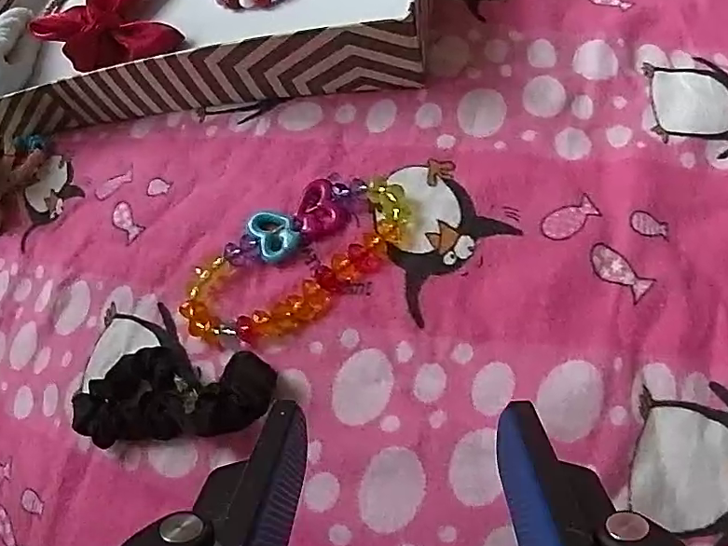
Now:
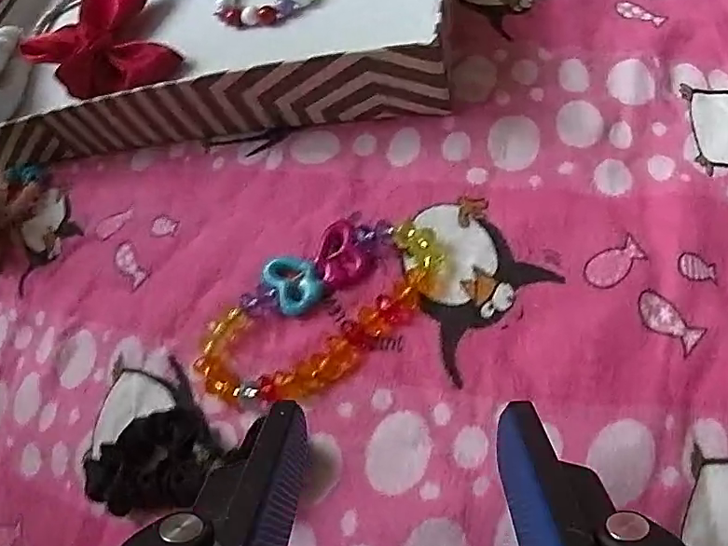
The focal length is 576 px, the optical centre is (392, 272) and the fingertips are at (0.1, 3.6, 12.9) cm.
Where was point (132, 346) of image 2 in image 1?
[124, 294]
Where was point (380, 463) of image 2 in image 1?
[346, 396]
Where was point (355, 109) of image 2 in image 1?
[337, 81]
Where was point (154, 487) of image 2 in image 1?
[136, 418]
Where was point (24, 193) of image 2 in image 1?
[29, 159]
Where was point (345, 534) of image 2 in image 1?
[310, 462]
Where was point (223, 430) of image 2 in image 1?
[204, 368]
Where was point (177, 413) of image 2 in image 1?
[162, 350]
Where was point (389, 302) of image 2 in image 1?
[360, 251]
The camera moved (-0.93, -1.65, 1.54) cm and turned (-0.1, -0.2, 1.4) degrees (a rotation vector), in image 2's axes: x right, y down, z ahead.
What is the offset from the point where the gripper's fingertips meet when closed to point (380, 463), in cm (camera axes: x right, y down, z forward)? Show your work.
In image 1: (346, 396)
Lens distortion: too large to triangulate
Estimated depth: about 15.7 cm
Right of the camera: about -0.3 cm
Down from the camera: about 5.4 cm
Offset = (right, down, depth) - fingertips = (-0.3, 5.4, 15.7) - (0.1, 3.6, 12.9) = (-0.4, 1.8, 2.8) cm
Would the fingertips close on that exact spot? no
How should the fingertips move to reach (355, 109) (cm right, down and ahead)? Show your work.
In image 1: (337, 81)
Lens distortion: too large to triangulate
Estimated depth: about 20.6 cm
Right of the camera: about -1.4 cm
Down from the camera: about -6.0 cm
Offset = (right, down, depth) - fingertips = (-1.4, -6.0, 20.6) - (0.1, 3.6, 12.9) = (-1.5, -9.6, 7.7) cm
Would the fingertips close on that exact spot? no
